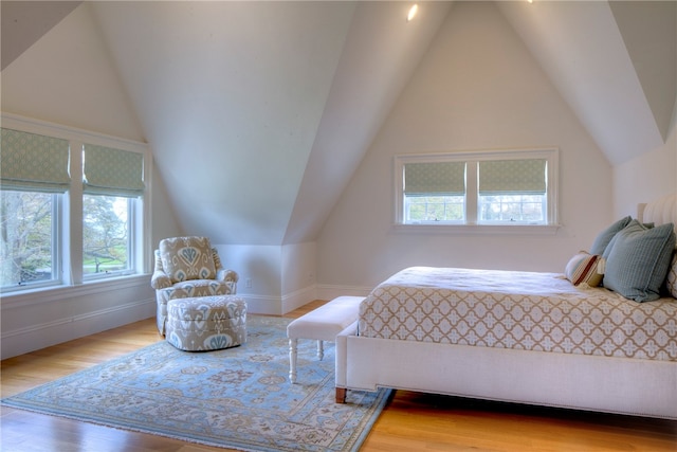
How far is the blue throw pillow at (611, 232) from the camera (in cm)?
302.5
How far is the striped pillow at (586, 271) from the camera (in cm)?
261.5
